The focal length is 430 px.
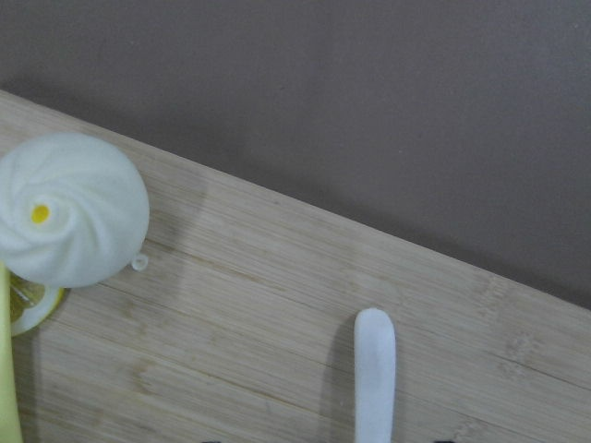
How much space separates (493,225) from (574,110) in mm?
66

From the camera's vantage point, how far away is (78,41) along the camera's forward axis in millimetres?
192

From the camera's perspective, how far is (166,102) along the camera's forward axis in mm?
195

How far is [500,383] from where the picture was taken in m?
0.197

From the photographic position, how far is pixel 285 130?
0.198 meters

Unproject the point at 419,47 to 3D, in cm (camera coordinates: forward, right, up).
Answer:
(19.7, 5.7, 8.1)

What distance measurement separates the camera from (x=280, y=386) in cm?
19.2

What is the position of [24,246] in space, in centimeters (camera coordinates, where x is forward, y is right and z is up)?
(14.6, -9.3, -0.8)

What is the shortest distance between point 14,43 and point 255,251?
0.143 m

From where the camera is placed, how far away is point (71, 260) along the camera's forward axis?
5.94 inches

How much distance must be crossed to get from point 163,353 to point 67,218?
0.076 m

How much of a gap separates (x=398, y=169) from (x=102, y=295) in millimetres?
144

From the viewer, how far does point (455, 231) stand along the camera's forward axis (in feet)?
0.667

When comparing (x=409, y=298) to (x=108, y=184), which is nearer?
(x=108, y=184)

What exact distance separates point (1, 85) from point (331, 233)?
16.3 centimetres

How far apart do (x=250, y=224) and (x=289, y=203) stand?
0.063 feet

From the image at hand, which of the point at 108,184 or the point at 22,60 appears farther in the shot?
the point at 22,60

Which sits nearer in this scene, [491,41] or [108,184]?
[108,184]

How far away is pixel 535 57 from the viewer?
7.80 inches

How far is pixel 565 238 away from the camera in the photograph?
0.205 meters

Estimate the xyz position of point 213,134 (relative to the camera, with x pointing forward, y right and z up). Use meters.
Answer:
(0.197, -0.038, 0.041)
